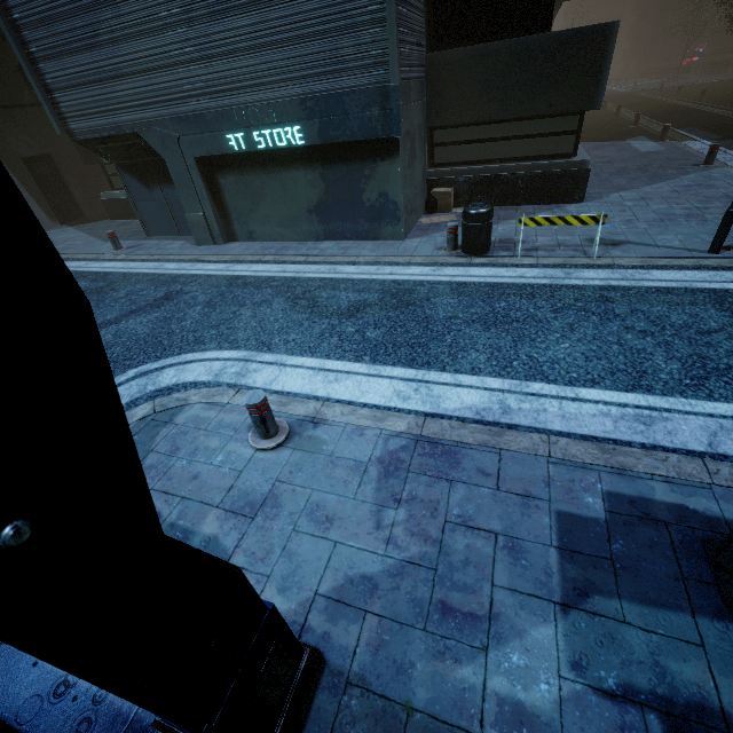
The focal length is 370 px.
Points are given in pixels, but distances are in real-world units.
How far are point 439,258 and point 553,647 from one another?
6765 mm

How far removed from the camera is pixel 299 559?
3.01 metres

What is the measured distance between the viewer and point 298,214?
30.5ft

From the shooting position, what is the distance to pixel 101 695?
8.00 feet

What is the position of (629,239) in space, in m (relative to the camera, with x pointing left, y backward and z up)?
(-5.20, -7.25, 2.50)

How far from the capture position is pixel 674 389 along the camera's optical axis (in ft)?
13.1

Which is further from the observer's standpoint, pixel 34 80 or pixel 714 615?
pixel 34 80

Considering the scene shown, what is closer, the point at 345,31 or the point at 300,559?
the point at 300,559

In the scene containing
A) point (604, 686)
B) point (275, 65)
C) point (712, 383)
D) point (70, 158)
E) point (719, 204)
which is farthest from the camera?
point (70, 158)

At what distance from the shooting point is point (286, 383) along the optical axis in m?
4.95

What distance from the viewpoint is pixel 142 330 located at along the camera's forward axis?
6711mm

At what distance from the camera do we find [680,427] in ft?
11.8

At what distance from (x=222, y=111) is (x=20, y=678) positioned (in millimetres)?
9627

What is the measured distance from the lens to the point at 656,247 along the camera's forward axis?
6.81 metres

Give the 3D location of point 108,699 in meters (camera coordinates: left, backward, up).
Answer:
(1.70, -2.42, -2.20)

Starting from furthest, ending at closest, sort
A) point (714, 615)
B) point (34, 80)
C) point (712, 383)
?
point (34, 80) > point (712, 383) > point (714, 615)

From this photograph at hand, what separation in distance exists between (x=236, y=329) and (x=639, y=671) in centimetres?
618

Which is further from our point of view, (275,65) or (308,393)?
(275,65)

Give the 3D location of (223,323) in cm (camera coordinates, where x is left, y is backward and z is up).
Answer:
(255, -655, 77)

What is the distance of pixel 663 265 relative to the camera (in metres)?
6.33

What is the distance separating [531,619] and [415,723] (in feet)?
3.22

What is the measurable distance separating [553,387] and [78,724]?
4.89 metres

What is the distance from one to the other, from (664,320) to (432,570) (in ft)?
15.7
